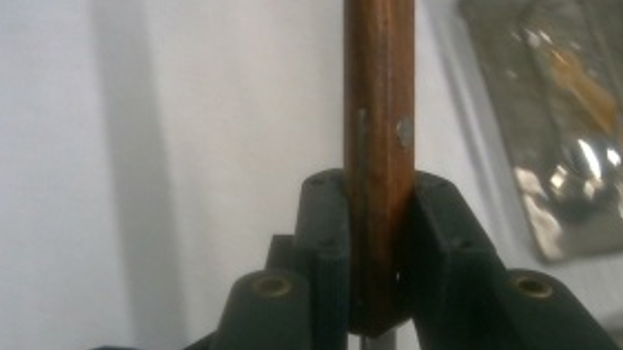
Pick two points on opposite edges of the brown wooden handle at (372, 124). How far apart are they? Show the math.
Real span ≈ 1.3 cm
Edge pixels: (344, 124), (413, 124)
Apparent span = 413 - 344 = 69 px
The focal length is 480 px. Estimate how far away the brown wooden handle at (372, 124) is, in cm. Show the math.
Depth = focal length · real span / apparent span = 480 · 1.3 / 69 = 9.0 cm
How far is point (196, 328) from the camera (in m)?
0.14
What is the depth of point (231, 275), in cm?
15.4
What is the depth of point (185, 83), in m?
0.17
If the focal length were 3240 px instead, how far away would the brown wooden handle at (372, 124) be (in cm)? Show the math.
Depth = focal length · real span / apparent span = 3240 · 1.3 / 69 = 61.0 cm
